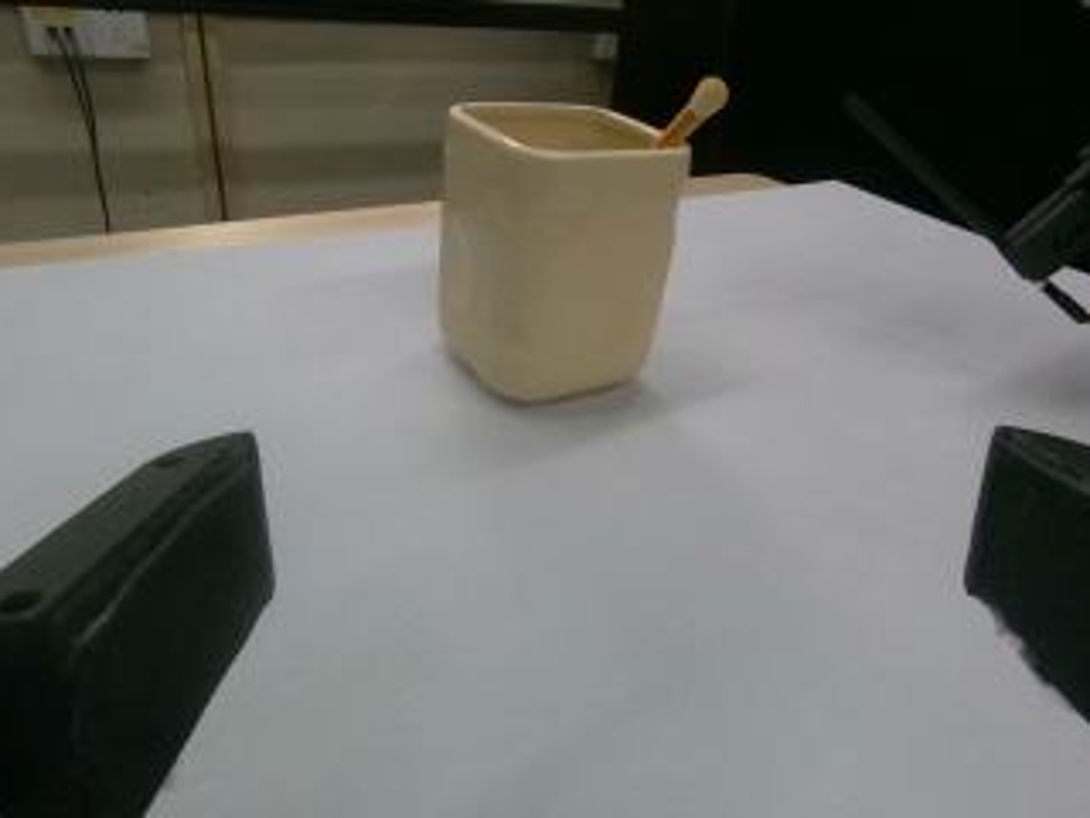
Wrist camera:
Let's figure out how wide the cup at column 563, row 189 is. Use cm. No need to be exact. 10
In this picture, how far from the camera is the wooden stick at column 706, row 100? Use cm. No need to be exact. 28
